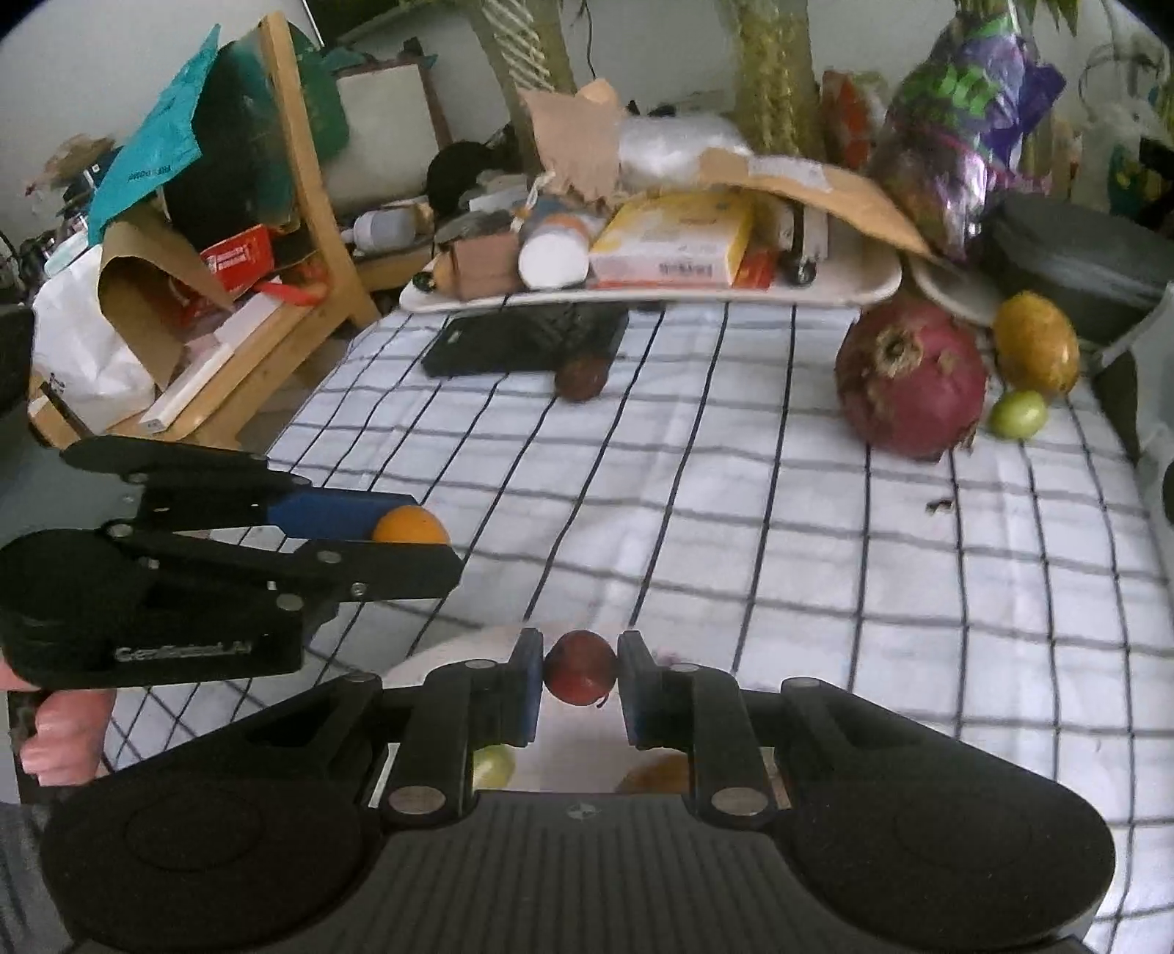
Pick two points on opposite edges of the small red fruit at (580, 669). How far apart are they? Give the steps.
Actual size ≈ 1.8 cm
Opposite edges: (580, 630), (580, 706)
Apparent size = 706 − 630 = 76 px
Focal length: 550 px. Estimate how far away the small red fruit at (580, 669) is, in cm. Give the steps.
Depth = focal length × actual size / apparent size = 550 × 1.8 / 76 = 13.0 cm
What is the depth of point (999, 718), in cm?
15.3
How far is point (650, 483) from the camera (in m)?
0.272
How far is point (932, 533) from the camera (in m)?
0.211
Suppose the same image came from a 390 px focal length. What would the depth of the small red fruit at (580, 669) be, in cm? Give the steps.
Depth = focal length × actual size / apparent size = 390 × 1.8 / 76 = 9.2 cm
